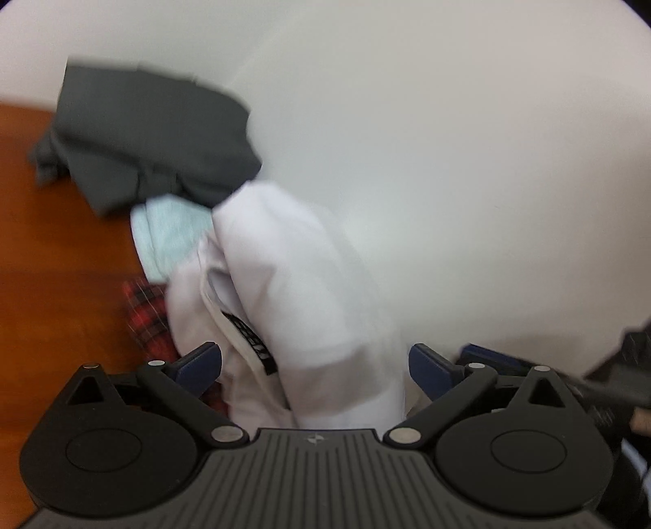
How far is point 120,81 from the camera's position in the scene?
0.233 m

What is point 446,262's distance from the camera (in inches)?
11.52

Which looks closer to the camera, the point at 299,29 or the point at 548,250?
the point at 548,250

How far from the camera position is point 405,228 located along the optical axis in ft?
1.027

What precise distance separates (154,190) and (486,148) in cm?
35.9

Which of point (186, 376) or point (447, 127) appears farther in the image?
point (447, 127)

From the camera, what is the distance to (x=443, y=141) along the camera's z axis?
0.945 feet

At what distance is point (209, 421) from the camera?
0.064 metres

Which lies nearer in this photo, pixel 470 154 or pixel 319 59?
pixel 470 154

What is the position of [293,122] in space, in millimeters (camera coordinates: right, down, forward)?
(-36, -207, 384)

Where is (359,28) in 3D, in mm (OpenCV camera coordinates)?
(58, -350, 331)

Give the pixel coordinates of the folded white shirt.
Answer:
(301, 309)

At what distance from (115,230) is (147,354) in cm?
16.0

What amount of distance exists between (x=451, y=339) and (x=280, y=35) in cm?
52.7

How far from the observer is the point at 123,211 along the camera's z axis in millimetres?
293

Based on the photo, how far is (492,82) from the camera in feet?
0.831

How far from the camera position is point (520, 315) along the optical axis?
25.6 cm

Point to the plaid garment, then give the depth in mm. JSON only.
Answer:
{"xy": [147, 318], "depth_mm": 225}

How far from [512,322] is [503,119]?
0.215 metres
